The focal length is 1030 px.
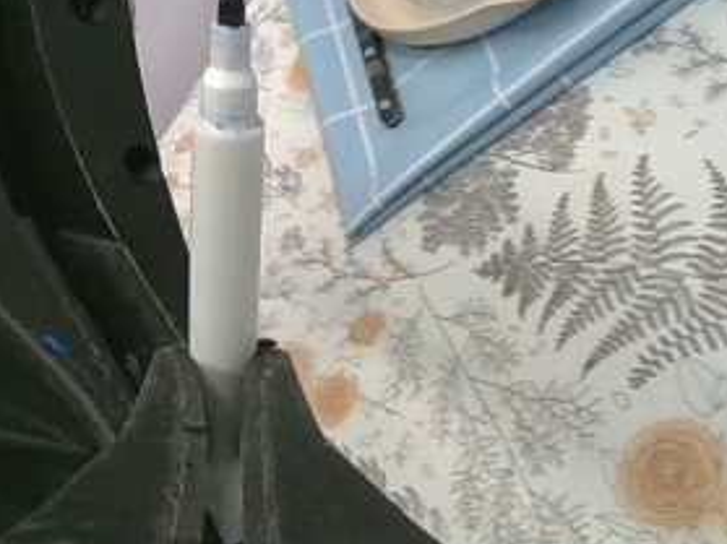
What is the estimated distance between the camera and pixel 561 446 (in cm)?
41.2

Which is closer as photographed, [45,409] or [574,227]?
[45,409]

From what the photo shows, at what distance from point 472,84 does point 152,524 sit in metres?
0.464

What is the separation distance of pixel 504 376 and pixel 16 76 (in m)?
0.299

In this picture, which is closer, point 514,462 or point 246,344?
point 246,344

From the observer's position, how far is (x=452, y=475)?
43.7 centimetres

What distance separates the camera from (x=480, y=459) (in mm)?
432

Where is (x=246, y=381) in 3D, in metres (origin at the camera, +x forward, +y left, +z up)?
(0.131, 0.015, -0.014)

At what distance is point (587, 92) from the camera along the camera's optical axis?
486 mm

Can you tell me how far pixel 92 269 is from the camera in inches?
6.98

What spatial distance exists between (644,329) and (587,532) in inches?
3.20

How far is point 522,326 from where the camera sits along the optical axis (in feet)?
1.475

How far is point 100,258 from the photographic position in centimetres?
17.6

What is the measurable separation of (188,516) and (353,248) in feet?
1.496

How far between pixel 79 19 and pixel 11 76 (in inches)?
0.65

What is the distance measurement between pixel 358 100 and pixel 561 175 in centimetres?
15.5

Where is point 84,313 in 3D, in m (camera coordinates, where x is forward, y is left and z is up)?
(0.163, 0.045, -0.007)

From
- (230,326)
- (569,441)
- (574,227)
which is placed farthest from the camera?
(574,227)

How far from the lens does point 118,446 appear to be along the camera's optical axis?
10.4cm

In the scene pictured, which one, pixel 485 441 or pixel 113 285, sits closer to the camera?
pixel 113 285

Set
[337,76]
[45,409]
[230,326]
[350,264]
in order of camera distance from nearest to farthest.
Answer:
1. [230,326]
2. [45,409]
3. [350,264]
4. [337,76]

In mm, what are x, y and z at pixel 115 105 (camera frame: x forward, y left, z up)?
(183, 45, 31)

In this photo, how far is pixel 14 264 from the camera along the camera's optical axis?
15.7cm
